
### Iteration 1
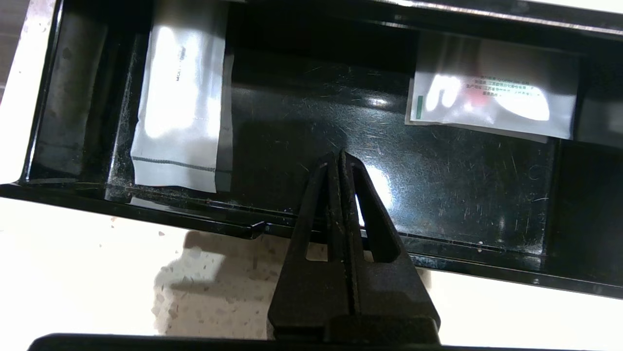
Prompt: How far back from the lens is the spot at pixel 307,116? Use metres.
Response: I'd say 0.148 meters.


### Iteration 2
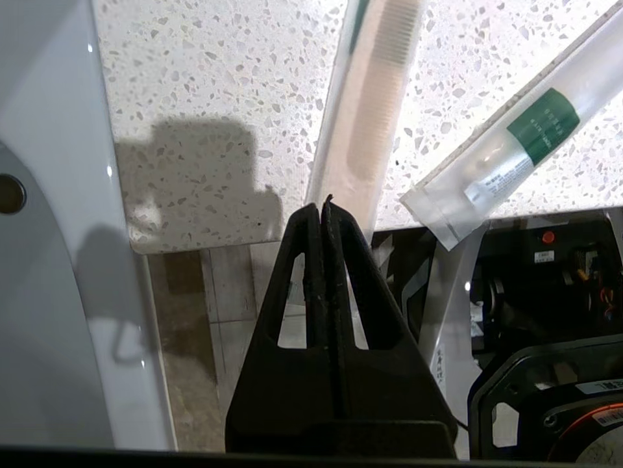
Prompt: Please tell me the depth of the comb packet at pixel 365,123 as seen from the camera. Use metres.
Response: Around 0.209 meters.

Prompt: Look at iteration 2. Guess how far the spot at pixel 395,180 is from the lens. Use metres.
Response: I'd estimate 0.219 meters.

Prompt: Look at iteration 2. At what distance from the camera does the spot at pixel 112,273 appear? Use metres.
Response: Approximately 0.446 meters.

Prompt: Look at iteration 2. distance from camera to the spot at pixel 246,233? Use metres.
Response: The camera is 0.218 meters from the spot at pixel 246,233.

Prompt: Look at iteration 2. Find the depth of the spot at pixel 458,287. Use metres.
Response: It's roughly 0.843 meters from the lens.

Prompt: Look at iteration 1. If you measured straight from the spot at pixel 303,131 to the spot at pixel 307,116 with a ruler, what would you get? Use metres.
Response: That's roughly 0.007 meters.

